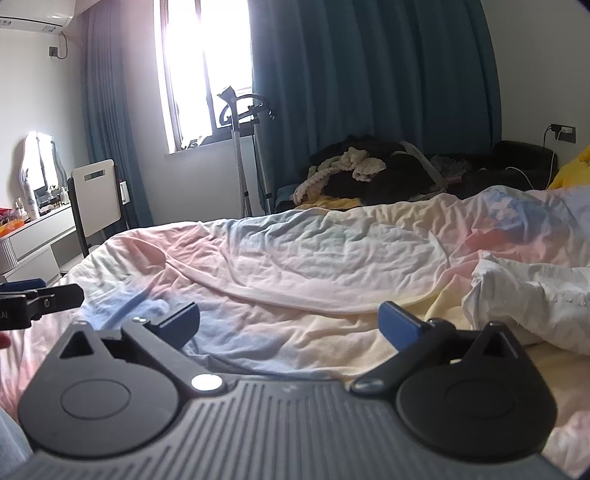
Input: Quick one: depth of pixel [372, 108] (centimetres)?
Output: I'd estimate 149.8 cm.
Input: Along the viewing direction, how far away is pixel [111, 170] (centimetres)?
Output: Approximately 120.4 cm.
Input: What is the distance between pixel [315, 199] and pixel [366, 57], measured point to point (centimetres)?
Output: About 96.1 cm, straight-line.
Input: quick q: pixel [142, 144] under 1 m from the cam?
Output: no
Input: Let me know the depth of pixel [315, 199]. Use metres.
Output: It's 1.395 m away.
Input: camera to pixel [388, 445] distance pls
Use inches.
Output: About 1.5 in.
